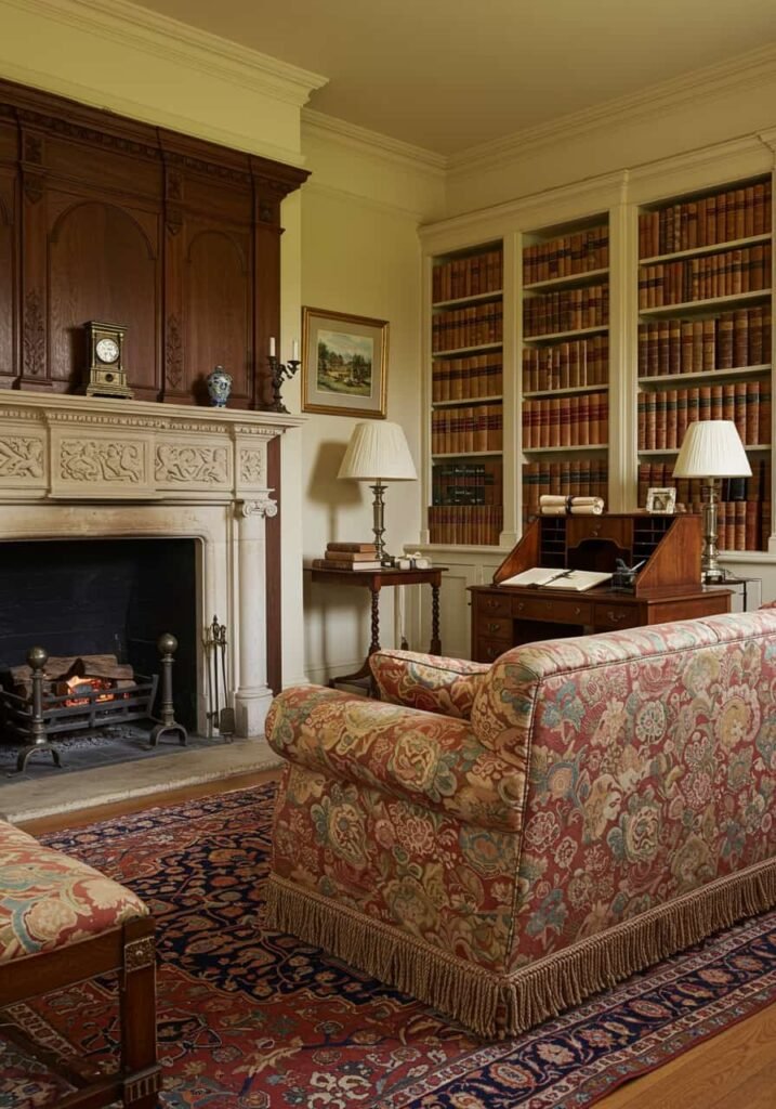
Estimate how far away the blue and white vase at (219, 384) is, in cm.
459.0
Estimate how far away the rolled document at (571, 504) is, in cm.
474.2
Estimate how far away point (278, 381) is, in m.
4.875
